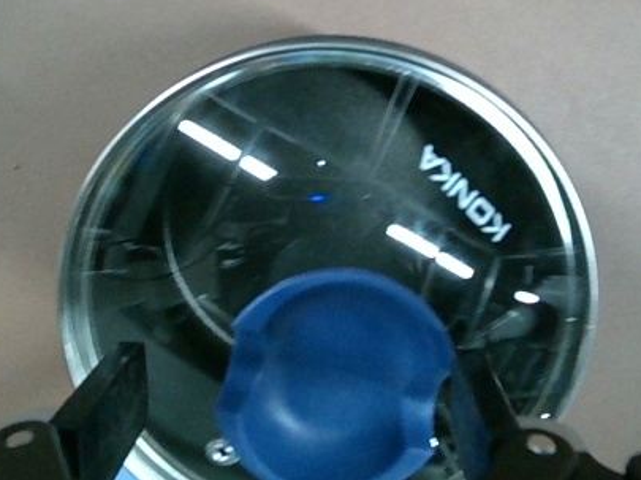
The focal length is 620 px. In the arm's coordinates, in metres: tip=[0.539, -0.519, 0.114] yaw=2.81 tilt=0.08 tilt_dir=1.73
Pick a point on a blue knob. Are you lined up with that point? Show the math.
Blue knob: at (336, 382)
Where the gripper would land: (298, 391)
Offset right in the picture ≈ 0.009 m
Offset up in the picture ≈ 0.006 m
Picture right, in the arm's axes = (cos(yaw), sin(yaw)) = (cos(2.81), sin(2.81)) = (-0.946, 0.326)
Picture up, in the arm's axes = (-sin(yaw), cos(yaw)) = (-0.326, -0.946)
Move = offset right × picture right + offset up × picture up = 0.009 × (-0.946, 0.326) + 0.006 × (-0.326, -0.946) = (-0.010, -0.003) m
New position = tip + move = (0.539, -0.519) + (-0.010, -0.003) = (0.529, -0.522) m
Length of the move = √((-0.010)² + (-0.003)²) = 0.010 m
Lined up (within 0.02 m)? 0.010 < 0.02, so yes
